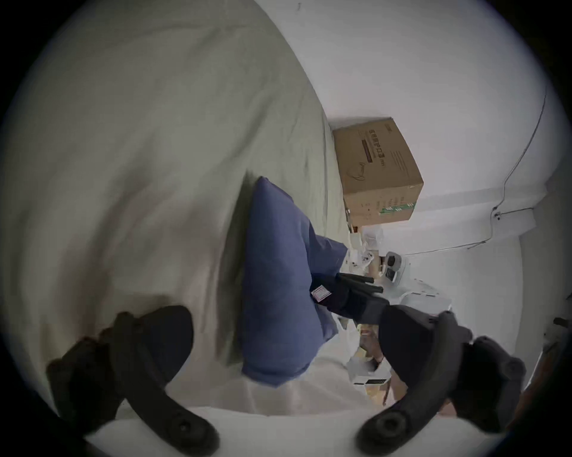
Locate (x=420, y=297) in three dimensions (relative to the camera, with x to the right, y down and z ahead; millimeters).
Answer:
(160, 81, 150)

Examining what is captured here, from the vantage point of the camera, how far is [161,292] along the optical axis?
0.08 meters

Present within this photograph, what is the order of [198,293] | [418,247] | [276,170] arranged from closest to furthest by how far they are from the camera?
[198,293]
[276,170]
[418,247]

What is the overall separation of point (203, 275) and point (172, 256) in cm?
2.7

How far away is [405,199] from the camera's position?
0.87 meters

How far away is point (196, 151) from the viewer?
0.11m

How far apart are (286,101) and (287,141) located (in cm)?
12.1

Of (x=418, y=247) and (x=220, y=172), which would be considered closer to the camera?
(x=220, y=172)

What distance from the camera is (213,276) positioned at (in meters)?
0.11

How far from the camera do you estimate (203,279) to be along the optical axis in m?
0.11

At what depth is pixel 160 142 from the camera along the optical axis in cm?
8.0

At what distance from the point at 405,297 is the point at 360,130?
1223 millimetres

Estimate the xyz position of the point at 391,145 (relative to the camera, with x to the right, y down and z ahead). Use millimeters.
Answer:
(673, -540, 861)

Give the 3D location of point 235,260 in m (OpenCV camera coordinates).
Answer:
(-0.043, 0.026, 0.138)

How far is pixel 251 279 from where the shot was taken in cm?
13.0

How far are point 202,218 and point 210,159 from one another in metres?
0.05

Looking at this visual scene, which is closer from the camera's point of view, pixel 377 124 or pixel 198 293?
pixel 198 293

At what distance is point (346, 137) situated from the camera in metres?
1.04

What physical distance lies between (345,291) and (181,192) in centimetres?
19.6

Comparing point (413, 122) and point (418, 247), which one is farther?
point (418, 247)

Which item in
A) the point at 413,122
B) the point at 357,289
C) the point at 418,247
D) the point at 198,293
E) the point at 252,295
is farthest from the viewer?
the point at 418,247

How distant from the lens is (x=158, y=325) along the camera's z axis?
0.162 feet

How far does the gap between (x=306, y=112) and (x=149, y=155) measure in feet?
1.61
